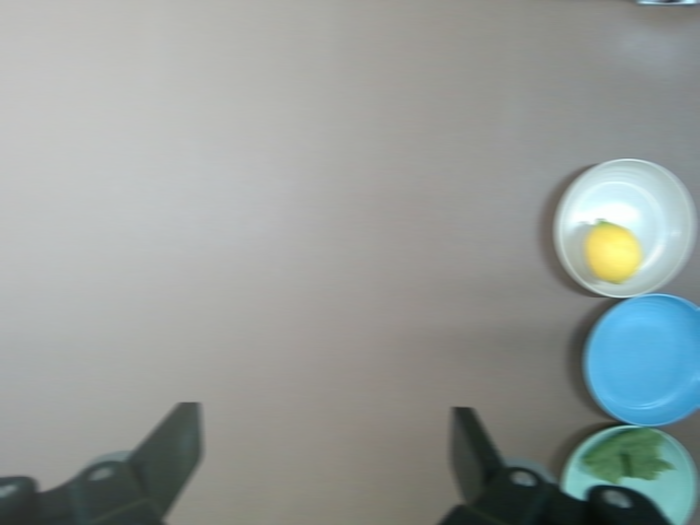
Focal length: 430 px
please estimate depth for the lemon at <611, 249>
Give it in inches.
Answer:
22.3
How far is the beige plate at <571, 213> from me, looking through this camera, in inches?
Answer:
24.2
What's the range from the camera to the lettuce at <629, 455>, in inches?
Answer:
24.9
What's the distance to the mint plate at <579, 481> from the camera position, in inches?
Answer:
25.3
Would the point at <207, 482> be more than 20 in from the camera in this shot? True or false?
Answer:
True.
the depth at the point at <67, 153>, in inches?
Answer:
24.1
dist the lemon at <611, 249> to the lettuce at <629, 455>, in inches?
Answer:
12.6
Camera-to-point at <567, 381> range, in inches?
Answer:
25.3
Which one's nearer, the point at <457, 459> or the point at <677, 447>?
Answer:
point at <457, 459>
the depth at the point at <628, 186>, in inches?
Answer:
24.1
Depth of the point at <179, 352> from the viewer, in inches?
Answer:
25.0
